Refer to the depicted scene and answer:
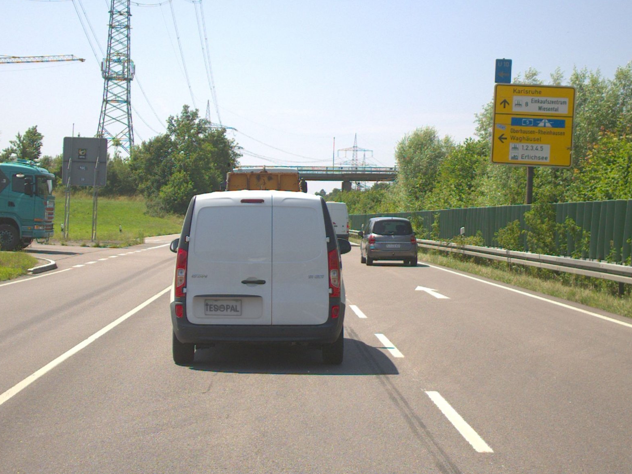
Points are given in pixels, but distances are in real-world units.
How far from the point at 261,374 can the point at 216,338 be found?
0.57 meters

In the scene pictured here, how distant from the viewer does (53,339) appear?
17.0 metres

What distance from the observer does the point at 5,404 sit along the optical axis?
1120 centimetres

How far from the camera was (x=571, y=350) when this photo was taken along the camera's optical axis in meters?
16.4

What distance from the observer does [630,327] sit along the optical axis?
1992cm

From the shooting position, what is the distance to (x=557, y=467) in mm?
8625

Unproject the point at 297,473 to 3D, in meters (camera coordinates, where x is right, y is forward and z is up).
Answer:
(-0.11, 8.39, -1.42)

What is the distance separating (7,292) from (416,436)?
1821 centimetres

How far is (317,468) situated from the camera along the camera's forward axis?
8.46 m

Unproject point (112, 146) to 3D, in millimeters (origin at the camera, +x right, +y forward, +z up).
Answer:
(-10719, 72905, 4748)

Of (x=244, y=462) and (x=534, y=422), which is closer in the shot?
(x=244, y=462)

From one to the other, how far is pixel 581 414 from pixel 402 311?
11.7 meters

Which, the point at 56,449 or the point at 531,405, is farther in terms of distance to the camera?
the point at 531,405

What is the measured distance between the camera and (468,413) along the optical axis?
10898 mm

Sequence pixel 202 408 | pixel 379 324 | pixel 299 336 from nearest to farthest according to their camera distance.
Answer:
pixel 202 408, pixel 299 336, pixel 379 324

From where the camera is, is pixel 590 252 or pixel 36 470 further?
pixel 590 252

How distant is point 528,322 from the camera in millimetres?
20859

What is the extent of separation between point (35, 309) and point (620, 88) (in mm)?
27209

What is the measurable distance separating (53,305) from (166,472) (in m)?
15.4

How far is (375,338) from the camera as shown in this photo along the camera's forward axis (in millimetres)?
17550

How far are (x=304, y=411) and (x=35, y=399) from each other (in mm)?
2305

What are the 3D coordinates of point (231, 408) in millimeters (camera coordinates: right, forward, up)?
(-679, 11194, -1375)

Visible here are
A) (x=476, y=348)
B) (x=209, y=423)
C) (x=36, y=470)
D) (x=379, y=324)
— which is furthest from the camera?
(x=379, y=324)
